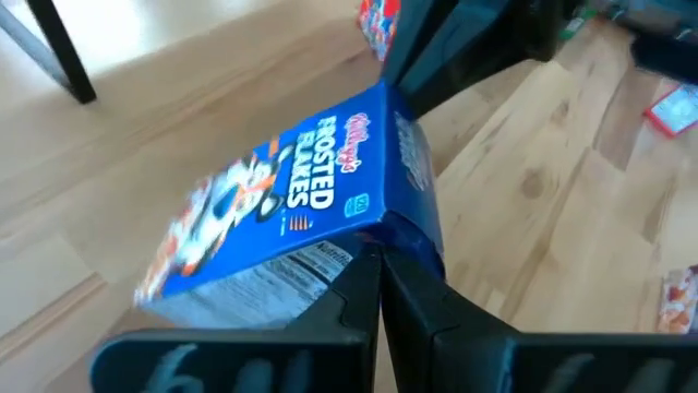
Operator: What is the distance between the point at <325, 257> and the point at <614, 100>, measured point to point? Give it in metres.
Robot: about 0.453 meters
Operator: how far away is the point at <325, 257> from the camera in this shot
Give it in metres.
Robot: about 0.105 meters
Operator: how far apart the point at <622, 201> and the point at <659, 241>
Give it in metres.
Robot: about 0.044 meters
